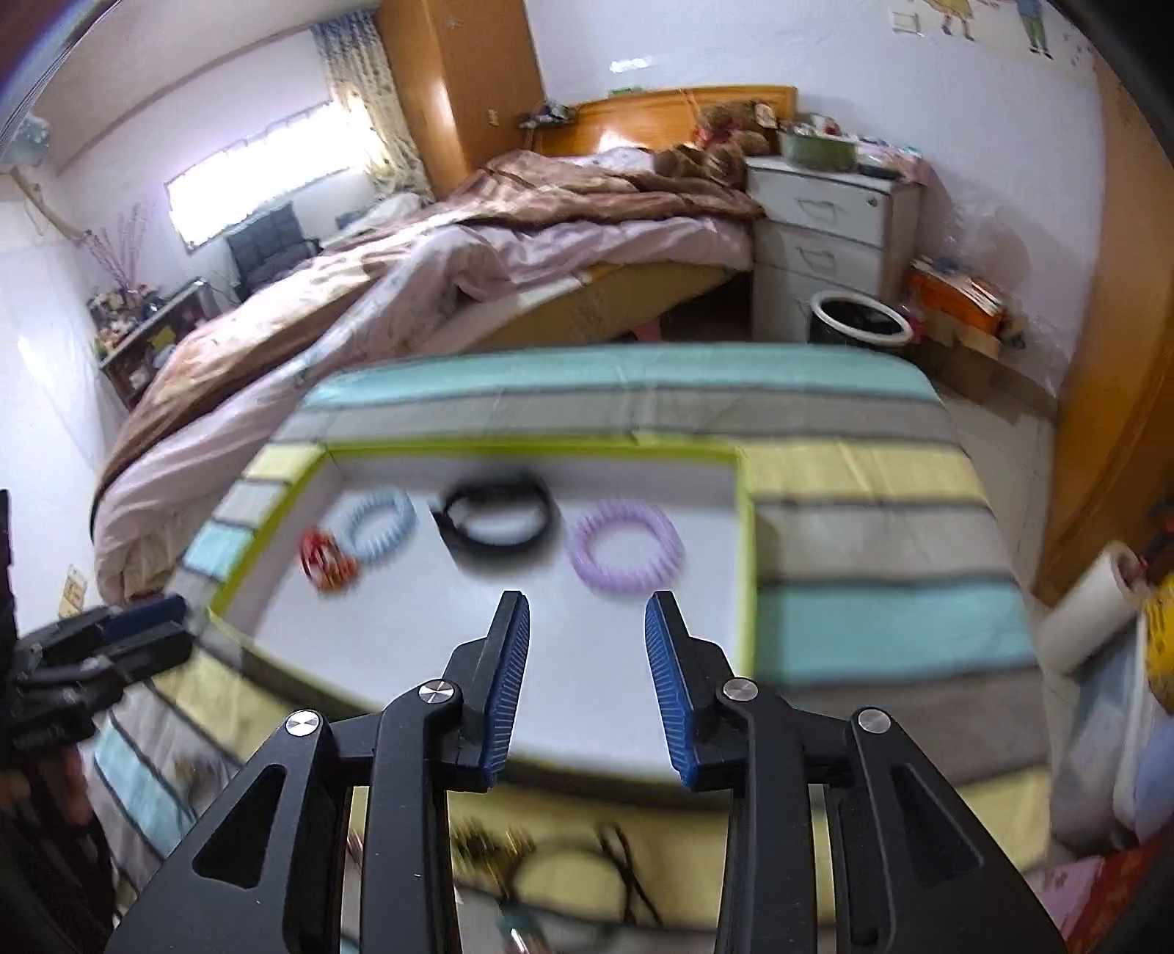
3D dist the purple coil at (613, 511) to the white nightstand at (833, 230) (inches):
42.3
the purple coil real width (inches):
2.2
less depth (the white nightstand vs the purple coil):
purple coil
